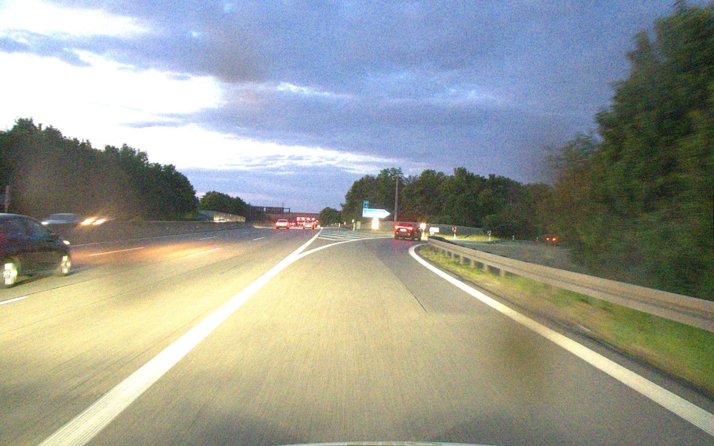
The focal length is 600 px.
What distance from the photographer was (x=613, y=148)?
19413 mm

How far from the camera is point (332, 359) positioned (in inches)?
257

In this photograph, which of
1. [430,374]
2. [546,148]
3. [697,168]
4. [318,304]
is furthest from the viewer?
[546,148]

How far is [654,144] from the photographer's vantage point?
19.0 metres

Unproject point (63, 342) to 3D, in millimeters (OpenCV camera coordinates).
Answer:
(-3602, 1410, 7218)

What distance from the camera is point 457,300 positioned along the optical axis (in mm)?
11641

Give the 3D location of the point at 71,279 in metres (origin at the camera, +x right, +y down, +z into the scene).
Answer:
(-6.85, 1.34, 14.11)

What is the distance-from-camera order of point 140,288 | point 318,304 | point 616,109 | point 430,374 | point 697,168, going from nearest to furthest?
point 430,374 < point 318,304 < point 140,288 < point 697,168 < point 616,109

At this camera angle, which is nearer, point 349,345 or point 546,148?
point 349,345

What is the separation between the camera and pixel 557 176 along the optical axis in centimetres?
2286

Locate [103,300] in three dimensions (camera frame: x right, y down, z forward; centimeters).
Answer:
(-457, 137, 1059)

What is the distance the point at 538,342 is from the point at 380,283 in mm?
6889

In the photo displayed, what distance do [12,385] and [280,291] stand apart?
7.16 meters

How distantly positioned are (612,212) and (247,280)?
39.6 ft

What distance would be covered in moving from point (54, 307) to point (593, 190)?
16222mm

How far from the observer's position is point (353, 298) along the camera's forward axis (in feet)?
38.0

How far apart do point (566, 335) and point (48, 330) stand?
6.82 m

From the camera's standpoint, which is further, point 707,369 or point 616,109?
point 616,109

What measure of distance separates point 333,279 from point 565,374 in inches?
361

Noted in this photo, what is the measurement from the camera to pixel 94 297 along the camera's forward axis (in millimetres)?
11048

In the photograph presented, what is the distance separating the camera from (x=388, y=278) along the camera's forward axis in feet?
50.1

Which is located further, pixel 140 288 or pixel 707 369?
pixel 140 288

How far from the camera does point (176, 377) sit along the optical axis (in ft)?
18.7
